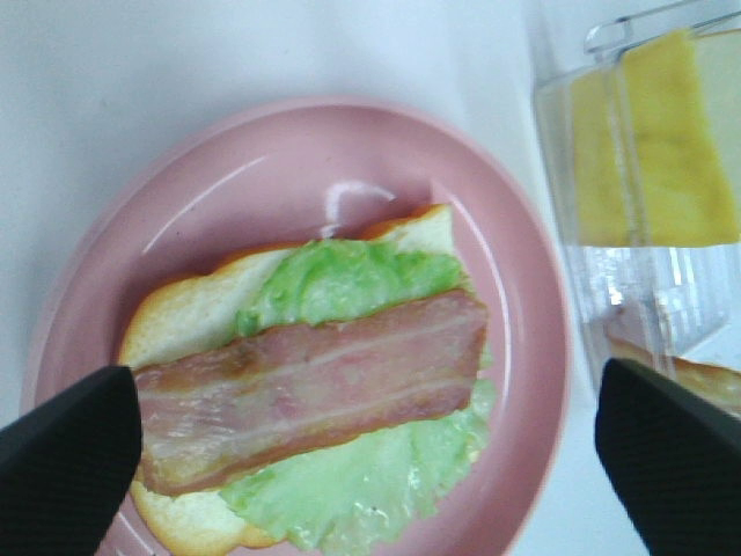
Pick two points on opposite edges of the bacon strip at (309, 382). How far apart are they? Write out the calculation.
Real size ≈ 4.6 cm
Edges: (291, 324), (329, 445)
Size in the image = √((329 - 291)² + (445 - 324)²) = 127 px
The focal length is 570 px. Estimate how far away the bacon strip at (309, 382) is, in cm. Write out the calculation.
Depth = focal length · real size / size in the image = 570 · 4.6 / 127 = 20.6 cm
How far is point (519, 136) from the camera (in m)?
0.27
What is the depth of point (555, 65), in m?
0.28
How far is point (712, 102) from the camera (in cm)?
30.2
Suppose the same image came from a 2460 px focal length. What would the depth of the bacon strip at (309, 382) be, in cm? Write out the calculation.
Depth = focal length · real size / size in the image = 2460 · 4.6 / 127 = 89.1 cm
